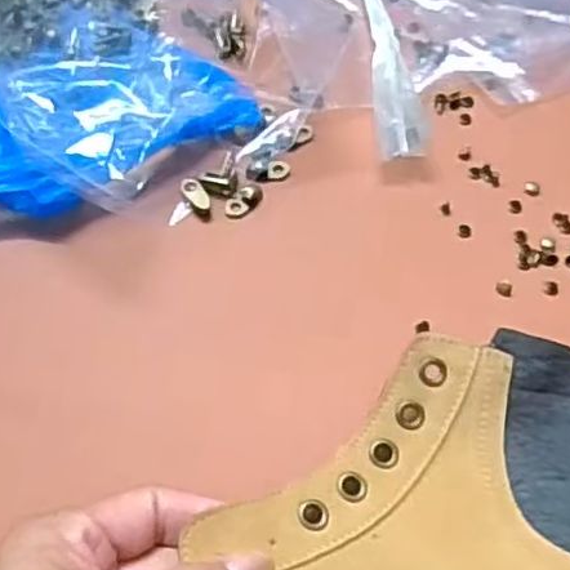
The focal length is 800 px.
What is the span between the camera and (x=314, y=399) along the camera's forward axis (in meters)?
0.331

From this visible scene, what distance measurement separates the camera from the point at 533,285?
324mm

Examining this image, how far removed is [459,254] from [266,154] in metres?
0.091

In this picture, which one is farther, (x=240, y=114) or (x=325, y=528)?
(x=240, y=114)

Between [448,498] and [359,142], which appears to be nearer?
[448,498]

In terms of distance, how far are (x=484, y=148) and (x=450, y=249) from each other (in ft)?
0.182

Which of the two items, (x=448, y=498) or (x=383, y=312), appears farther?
(x=383, y=312)

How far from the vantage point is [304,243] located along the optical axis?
0.336 meters

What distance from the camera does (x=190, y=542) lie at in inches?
9.57

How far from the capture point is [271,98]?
36.7 cm

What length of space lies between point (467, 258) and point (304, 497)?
0.125 meters

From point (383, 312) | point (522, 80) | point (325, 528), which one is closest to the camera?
point (325, 528)

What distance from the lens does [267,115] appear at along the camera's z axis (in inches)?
14.22

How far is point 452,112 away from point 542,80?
4.5 cm

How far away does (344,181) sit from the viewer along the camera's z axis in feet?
1.144

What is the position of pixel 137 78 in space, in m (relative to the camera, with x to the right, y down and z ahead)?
(-0.069, -0.097, 0.368)

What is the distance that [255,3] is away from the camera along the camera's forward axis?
0.398 metres

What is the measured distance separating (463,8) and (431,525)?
25.7cm

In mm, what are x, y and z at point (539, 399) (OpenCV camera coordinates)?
(84, 38, 283)

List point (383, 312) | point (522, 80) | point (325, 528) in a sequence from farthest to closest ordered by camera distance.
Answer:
1. point (522, 80)
2. point (383, 312)
3. point (325, 528)

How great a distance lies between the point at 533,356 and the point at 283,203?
0.388 feet

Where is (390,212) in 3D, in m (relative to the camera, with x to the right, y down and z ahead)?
(0.043, -0.031, 0.342)

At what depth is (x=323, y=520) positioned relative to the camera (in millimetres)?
255
